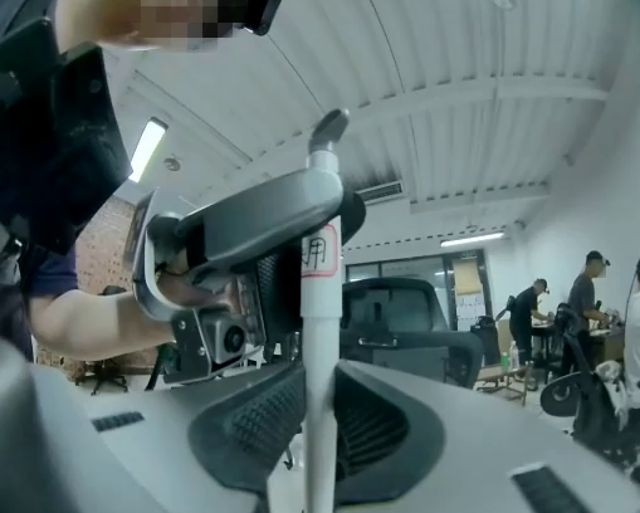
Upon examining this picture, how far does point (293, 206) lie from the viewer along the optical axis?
0.276 feet

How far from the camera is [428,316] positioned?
471 millimetres

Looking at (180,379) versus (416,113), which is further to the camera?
(416,113)

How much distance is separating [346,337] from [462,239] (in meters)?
3.547

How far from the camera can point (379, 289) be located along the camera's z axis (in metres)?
0.487

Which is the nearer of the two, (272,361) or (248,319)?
(248,319)

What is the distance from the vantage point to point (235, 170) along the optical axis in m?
2.347

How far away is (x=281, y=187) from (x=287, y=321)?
10.3cm

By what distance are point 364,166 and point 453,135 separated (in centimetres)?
110.6

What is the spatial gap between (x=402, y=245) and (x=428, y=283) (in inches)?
165.08

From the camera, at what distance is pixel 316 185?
0.085 metres

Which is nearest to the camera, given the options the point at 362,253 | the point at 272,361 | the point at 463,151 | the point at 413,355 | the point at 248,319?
the point at 248,319

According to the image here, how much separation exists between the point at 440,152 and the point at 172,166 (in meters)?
3.069

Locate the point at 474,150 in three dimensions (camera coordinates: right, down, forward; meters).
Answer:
(1.824, -1.272, 1.713)

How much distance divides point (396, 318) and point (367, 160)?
85.59 inches

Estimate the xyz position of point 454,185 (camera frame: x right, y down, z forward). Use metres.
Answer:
(1.953, -1.047, 2.340)

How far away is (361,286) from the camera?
51.8cm

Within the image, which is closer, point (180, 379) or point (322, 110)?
point (180, 379)

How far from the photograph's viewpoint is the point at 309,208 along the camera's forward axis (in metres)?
0.084

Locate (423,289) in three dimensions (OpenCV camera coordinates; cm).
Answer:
(28.0, 8.9, 47.3)

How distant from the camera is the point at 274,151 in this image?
1.997 metres

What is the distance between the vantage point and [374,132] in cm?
176.2

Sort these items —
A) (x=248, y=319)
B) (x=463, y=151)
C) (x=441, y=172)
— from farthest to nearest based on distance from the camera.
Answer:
(x=441, y=172)
(x=463, y=151)
(x=248, y=319)
